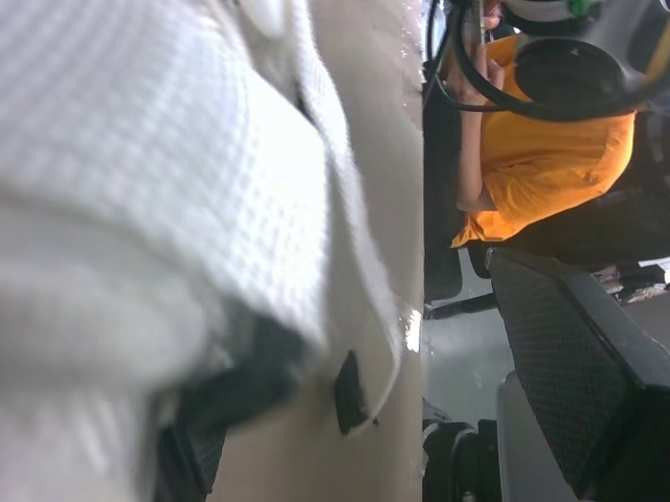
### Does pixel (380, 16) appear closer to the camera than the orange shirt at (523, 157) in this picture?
Yes

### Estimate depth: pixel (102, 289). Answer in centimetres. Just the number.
8.8

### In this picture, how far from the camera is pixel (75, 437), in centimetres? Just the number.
7.6

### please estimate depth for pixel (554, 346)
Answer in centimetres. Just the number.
7.5

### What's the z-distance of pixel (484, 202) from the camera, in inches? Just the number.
41.2

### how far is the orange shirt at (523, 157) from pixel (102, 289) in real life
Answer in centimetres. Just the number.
104.1

